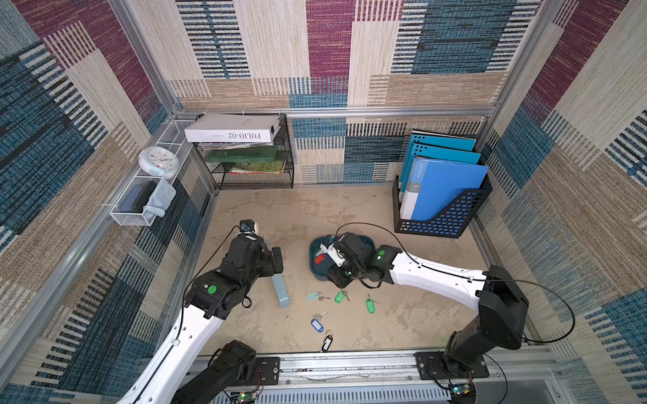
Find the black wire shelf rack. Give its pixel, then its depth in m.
(232, 165), 1.043 m
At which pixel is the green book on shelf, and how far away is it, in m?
(262, 153), 1.026 m
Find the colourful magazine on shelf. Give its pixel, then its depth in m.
(260, 167), 1.022 m
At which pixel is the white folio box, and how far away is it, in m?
(242, 127), 0.832 m
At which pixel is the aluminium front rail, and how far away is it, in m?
(518, 375), 0.735 m
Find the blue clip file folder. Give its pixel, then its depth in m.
(434, 184), 0.891 m
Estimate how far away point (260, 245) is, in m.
0.537
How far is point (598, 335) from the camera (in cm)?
63.7
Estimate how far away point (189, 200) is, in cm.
107.1
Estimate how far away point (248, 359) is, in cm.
65.9
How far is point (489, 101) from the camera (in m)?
0.956
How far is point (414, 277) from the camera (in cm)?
53.4
